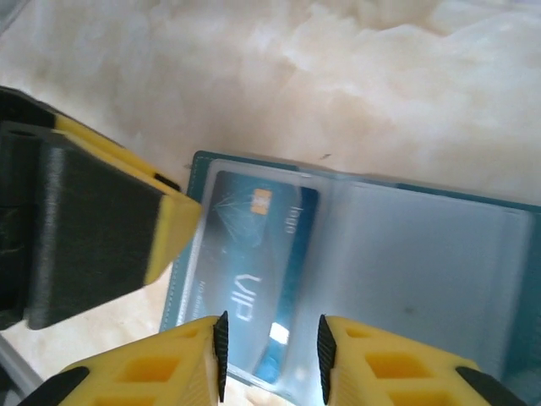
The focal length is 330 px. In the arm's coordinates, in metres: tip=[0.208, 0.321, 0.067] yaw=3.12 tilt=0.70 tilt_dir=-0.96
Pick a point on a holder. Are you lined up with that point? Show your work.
Holder: at (423, 254)
Spot straight below the gripper: (325, 301)
Offset right in the image ≈ 0.039 m
Offset up in the image ≈ 0.020 m
Image right, in the arm's axes = (cos(yaw), sin(yaw)) = (cos(3.12), sin(3.12)) = (-1.000, 0.022)
Image up, in the arm's axes = (-sin(yaw), cos(yaw)) = (-0.022, -1.000)
Move = offset right × image right + offset up × image up = 0.039 × (-1.000, 0.022) + 0.020 × (-0.022, -1.000) = (-0.039, -0.019) m
New position = tip + move = (0.208, 0.321) + (-0.039, -0.019) = (0.169, 0.302) m
Length of the move = √((-0.039)² + (-0.019)²) = 0.043 m
Lined up (within 0.02 m)? 0.043 ≥ 0.02, so no
